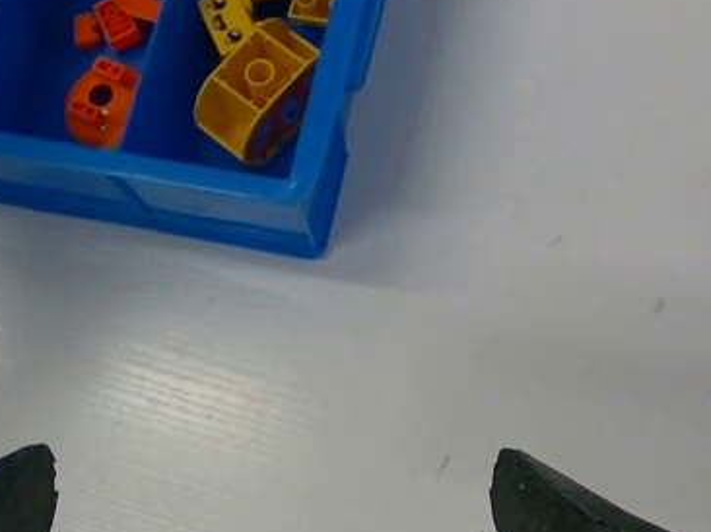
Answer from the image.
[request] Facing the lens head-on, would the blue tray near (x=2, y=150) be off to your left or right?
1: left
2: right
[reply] 2: right
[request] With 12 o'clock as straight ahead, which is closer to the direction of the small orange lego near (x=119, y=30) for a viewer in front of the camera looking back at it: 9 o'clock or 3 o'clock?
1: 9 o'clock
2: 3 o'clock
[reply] 2: 3 o'clock
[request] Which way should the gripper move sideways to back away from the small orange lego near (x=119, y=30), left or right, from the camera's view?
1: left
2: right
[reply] 2: right
